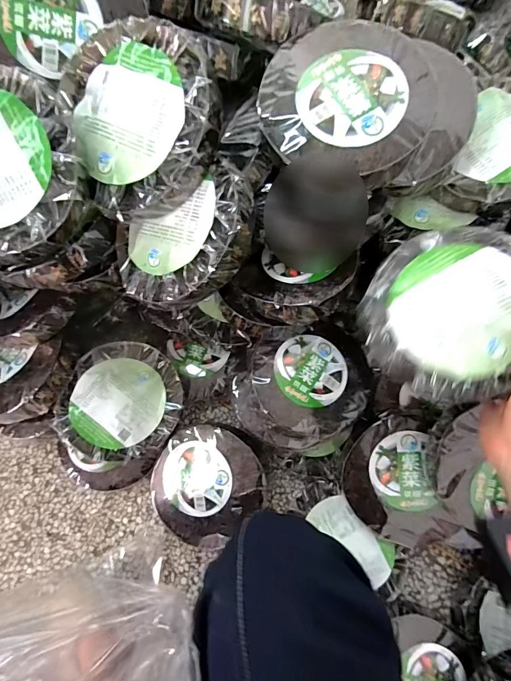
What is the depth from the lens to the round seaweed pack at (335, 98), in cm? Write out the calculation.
Opposite edges: (256, 99), (437, 99)
Actual span across the view: about 20.8 cm
Apparent span = 437 - 256 = 181 px
Focal length: about 370 px
Distance = focal length * actual span / apparent span = 370 * 20.8 / 181 = 42.5 cm
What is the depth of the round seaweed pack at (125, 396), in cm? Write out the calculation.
Opposite edges: (56, 403), (183, 403)
Actual span across the view: about 21.8 cm
Apparent span = 183 - 56 = 127 px
Distance = focal length * actual span / apparent span = 370 * 21.8 / 127 = 63.5 cm
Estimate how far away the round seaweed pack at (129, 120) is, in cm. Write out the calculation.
Opposite edges: (129, 16), (129, 223)
Actual span across the view: about 24.0 cm
Apparent span = 223 - 16 = 207 px
Distance = focal length * actual span / apparent span = 370 * 24.0 / 207 = 42.9 cm
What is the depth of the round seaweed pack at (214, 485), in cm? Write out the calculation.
Opposite edges: (209, 424), (209, 547)
Actual span across the view: about 20.5 cm
Apparent span = 547 - 424 = 123 px
Distance = focal length * actual span / apparent span = 370 * 20.5 / 123 = 61.7 cm
